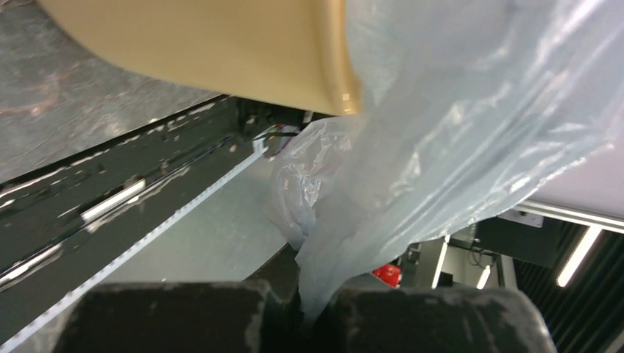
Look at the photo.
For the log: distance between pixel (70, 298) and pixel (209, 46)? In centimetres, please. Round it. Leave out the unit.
28
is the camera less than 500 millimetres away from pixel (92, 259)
yes
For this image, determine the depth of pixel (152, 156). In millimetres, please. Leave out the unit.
349
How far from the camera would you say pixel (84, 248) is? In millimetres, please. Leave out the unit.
296
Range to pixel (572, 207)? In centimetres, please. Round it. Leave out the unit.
74
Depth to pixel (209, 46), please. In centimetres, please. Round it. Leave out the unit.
18
